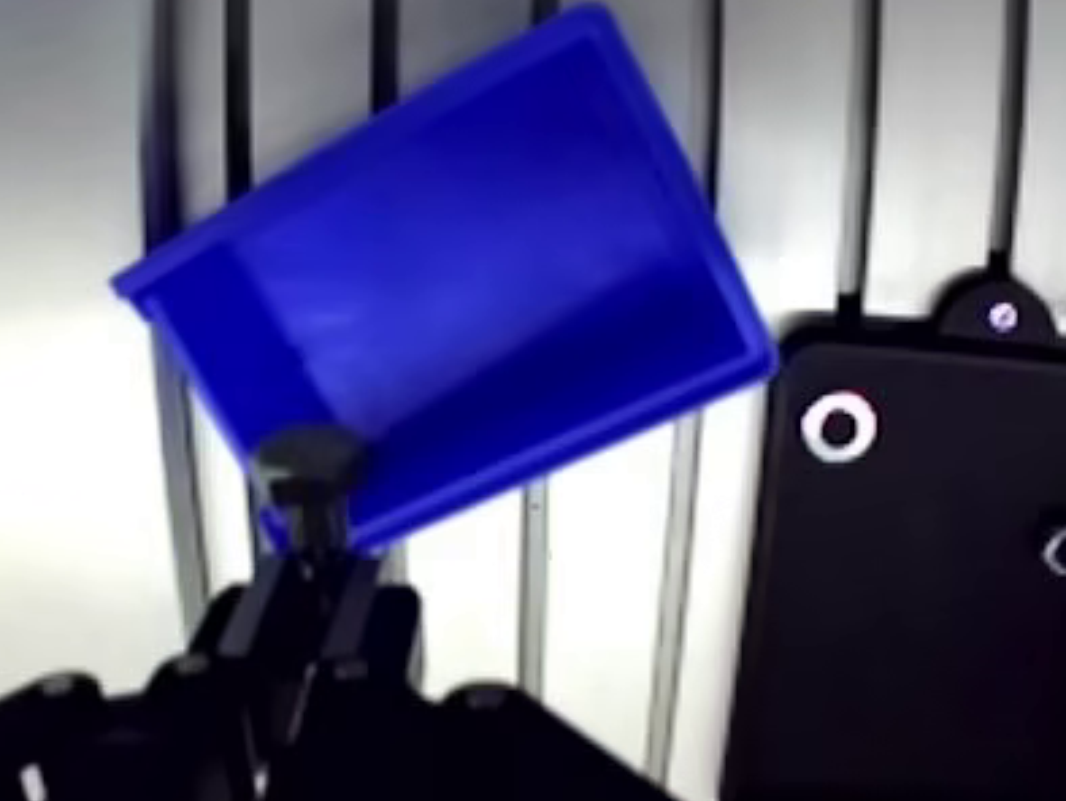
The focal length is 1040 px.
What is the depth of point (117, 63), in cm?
30.1
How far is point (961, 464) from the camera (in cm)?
32.6
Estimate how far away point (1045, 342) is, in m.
0.302
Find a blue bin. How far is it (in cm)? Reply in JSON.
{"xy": [458, 293], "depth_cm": 33.0}
